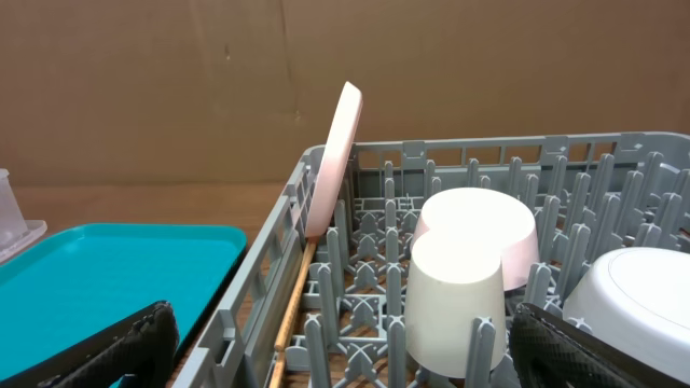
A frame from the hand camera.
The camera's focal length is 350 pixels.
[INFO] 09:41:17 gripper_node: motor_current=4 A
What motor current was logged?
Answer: 4 A
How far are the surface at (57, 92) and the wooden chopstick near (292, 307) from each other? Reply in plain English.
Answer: Looks like 25.6 inches.
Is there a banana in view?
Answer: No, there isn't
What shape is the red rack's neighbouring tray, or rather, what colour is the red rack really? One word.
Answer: Grey
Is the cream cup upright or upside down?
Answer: Upside down
